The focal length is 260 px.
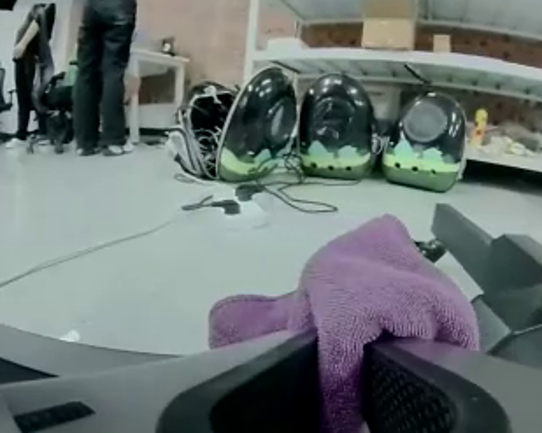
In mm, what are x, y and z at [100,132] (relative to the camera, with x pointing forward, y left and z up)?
(1609, 1108, 509)

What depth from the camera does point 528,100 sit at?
1.149m

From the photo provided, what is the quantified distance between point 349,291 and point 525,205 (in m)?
1.175

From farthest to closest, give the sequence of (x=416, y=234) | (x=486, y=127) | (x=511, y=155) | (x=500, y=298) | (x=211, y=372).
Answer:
(x=486, y=127)
(x=511, y=155)
(x=416, y=234)
(x=500, y=298)
(x=211, y=372)

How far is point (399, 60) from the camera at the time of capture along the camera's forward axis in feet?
3.416

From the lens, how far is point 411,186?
0.984m

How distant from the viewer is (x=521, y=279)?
0.159m

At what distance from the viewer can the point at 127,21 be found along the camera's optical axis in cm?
138.1

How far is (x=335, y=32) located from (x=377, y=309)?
2.225 meters

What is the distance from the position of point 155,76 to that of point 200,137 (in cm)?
250.1

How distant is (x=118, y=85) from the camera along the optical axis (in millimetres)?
1525

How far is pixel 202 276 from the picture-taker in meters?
0.419

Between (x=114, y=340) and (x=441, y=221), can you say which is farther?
(x=441, y=221)

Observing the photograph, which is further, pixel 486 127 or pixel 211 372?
pixel 486 127

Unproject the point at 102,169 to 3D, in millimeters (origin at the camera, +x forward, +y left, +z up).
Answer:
(1217, 804, 209)

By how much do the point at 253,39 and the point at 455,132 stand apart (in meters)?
1.258

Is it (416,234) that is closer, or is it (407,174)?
(416,234)

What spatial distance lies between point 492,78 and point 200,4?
8.823 feet

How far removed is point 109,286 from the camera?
38.6 cm

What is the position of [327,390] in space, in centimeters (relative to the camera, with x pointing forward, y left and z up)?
(9.5, -1.9, -6.9)

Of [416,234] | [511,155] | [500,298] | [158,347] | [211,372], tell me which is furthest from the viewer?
[511,155]

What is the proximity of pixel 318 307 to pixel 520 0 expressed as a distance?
5.700ft

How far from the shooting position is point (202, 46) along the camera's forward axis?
7.883ft
